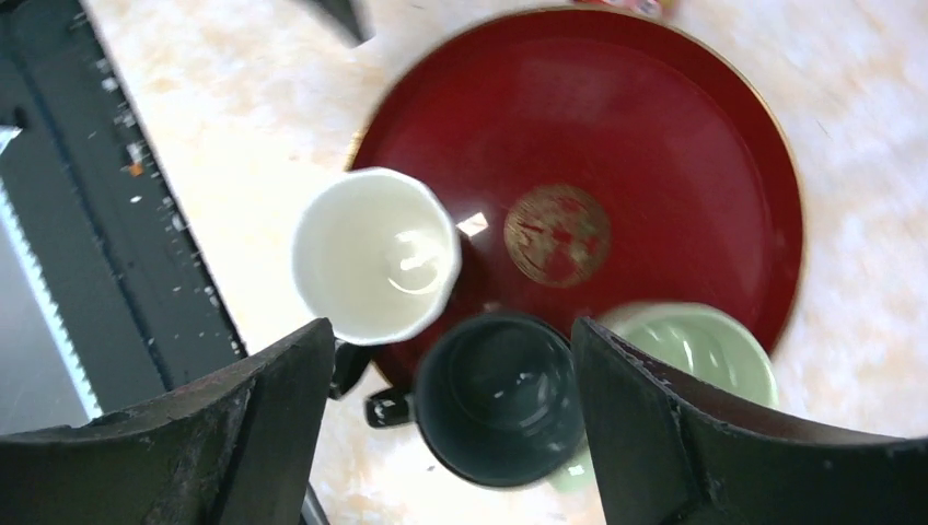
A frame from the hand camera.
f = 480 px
how far the smooth pale green mug from gripper fingers
Use centimetres. No need to be exact.
Answer: 17 cm, roughly.
How far does the hand need to go straight ahead to be even with the red tray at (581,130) in centimetres? No need to be exact.
Answer: Approximately 20 cm.
Gripper needs to go left or right to reach the red tray?
Answer: Confirmed: right.
